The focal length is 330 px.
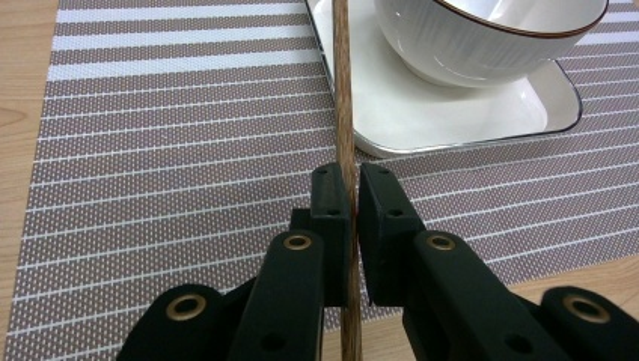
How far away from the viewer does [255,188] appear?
0.162m

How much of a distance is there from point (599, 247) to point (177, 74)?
0.250 meters

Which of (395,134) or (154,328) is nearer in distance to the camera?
(154,328)

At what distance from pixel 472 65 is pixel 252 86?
117mm

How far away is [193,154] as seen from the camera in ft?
0.544

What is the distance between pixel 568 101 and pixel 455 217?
0.349 ft

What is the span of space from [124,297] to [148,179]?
0.177 feet

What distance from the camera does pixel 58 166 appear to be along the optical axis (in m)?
0.154

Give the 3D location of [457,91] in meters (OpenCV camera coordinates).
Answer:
(0.088, -0.056, 0.204)

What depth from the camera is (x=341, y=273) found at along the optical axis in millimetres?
80

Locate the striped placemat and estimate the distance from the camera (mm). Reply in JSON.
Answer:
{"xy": [165, 151], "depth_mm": 165}

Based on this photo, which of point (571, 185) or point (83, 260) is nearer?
point (83, 260)

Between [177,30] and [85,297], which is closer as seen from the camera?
[85,297]

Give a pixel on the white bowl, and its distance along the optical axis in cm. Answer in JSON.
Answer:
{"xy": [483, 45], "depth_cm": 14.4}

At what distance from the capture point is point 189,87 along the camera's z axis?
183 mm

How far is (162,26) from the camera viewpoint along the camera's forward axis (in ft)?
0.657

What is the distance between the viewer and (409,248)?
0.251ft

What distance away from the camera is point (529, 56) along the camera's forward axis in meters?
0.147

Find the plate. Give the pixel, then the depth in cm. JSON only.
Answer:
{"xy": [421, 119], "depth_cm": 19.1}

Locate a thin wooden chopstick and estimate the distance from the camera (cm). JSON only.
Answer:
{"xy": [342, 91], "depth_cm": 11.8}

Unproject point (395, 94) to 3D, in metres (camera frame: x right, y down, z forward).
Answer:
(0.047, -0.052, 0.197)
